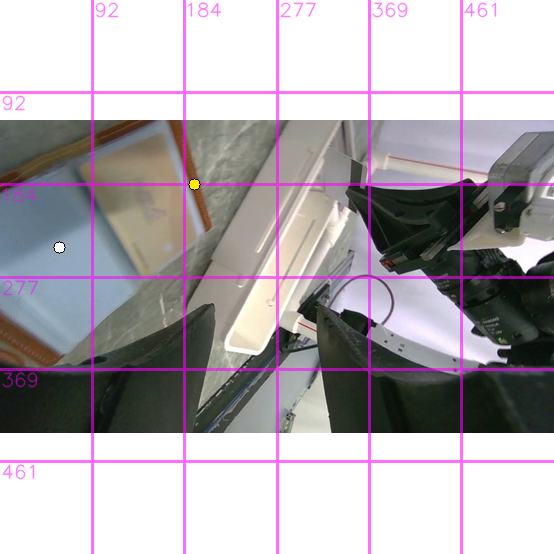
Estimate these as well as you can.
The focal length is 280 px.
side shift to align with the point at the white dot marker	Left 11.1 cm.
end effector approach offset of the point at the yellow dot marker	11.5 cm.
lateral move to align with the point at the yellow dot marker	Left 5.9 cm.
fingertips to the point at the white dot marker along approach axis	2.6 cm.
